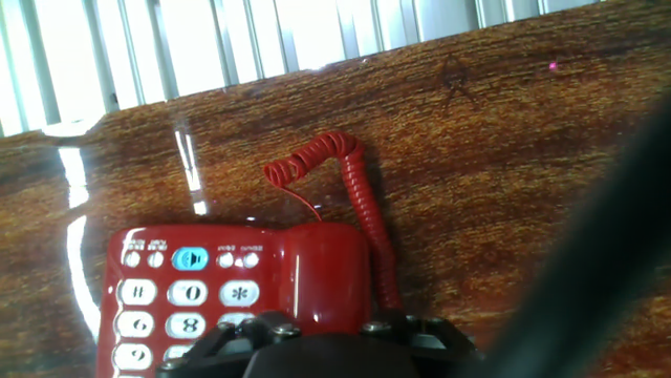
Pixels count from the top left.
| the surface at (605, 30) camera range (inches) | 12 |
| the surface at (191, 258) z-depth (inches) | 11 |
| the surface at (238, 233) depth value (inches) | 11 |
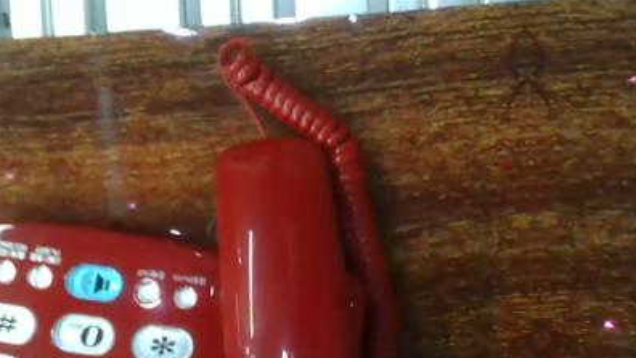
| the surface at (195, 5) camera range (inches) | 12 |
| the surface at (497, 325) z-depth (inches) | 12 |
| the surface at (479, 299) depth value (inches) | 12 |
